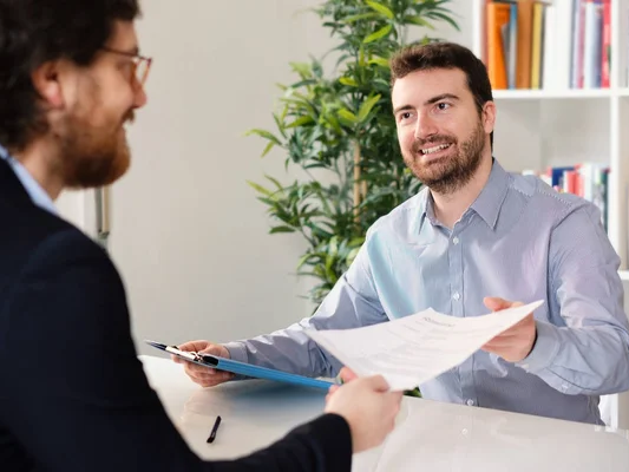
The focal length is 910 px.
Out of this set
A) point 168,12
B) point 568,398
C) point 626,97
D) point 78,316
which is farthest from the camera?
point 168,12

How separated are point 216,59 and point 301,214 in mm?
809

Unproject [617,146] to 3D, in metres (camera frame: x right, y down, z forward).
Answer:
(0.91, -0.27, 2.74)

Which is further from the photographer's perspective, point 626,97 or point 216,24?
point 216,24

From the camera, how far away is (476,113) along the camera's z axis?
2.16m

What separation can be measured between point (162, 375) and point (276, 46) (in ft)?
7.90

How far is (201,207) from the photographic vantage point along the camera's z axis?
3.64m

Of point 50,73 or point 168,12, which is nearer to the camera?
point 50,73

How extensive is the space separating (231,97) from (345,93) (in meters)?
0.73

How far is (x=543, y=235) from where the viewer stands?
1.87m

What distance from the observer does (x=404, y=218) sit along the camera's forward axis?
212cm

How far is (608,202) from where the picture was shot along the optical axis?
282 centimetres

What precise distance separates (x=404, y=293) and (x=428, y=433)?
0.69 meters

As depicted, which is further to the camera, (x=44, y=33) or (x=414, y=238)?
(x=414, y=238)

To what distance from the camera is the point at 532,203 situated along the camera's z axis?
1.95 m

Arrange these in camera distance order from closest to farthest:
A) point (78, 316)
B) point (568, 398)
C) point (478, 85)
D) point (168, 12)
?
point (78, 316)
point (568, 398)
point (478, 85)
point (168, 12)

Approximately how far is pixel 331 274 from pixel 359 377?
81.9 inches

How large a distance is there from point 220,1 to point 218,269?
3.52 ft

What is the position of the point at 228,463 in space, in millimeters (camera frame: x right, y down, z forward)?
(-83, 219, 883)

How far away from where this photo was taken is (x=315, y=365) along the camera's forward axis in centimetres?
192

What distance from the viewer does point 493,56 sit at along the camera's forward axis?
9.88 ft

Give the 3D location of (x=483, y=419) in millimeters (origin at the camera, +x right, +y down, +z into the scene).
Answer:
(268, 291, 1448)

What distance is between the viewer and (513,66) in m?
3.01
